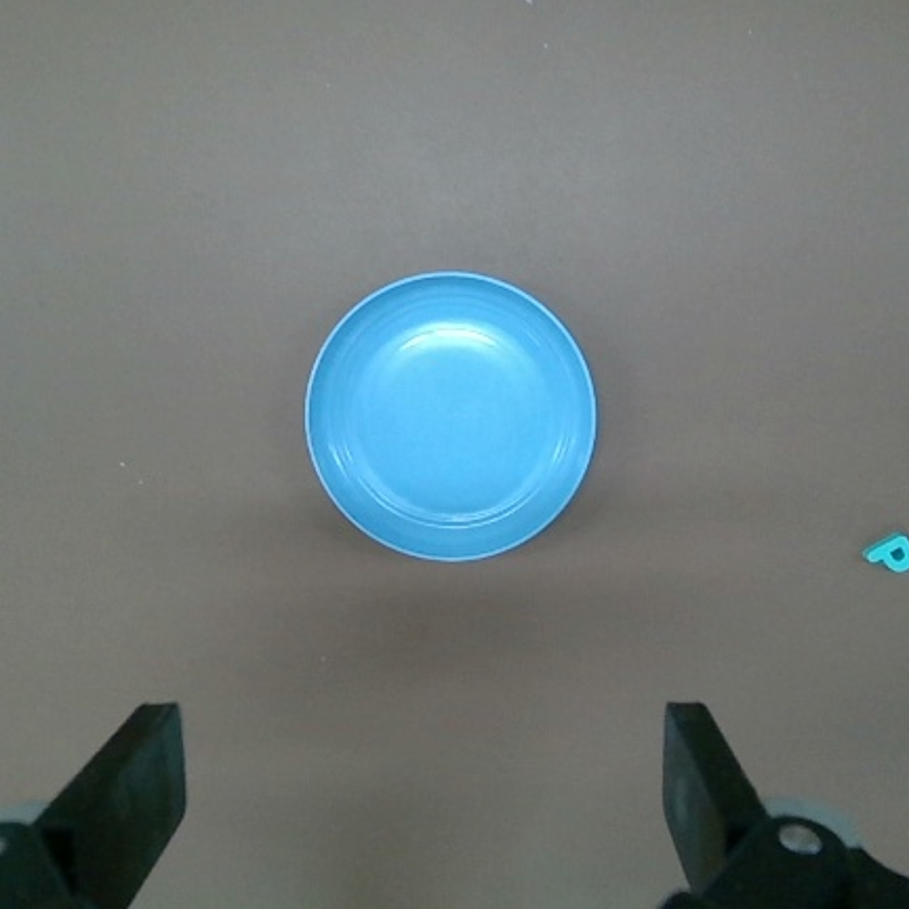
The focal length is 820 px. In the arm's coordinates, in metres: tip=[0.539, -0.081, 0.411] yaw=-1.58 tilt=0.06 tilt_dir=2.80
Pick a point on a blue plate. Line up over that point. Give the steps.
Blue plate: pixel (451, 419)
Where the gripper would land: (475, 416)
Offset right in the picture ~ -0.017 m
Offset up in the picture ~ -0.002 m
Picture right, in the arm's axes = (cos(yaw), sin(yaw)) = (cos(-1.58), sin(-1.58)) = (-0.009, -1.000)
Picture up, in the arm's axes = (-sin(yaw), cos(yaw)) = (1.000, -0.009)
Move = offset right * picture right + offset up * picture up = -0.017 * (-0.009, -1.000) + (-0.002) * (1.000, -0.009) = (-0.002, 0.017) m
Goal = tip + move = (0.539, -0.081) + (-0.002, 0.017) = (0.537, -0.064) m
Length of the move = sqrt((-0.002)**2 + 0.017**2) = 0.017 m
Lined up before the move (within 0.02 m)? 0.017 < 0.02, so yes
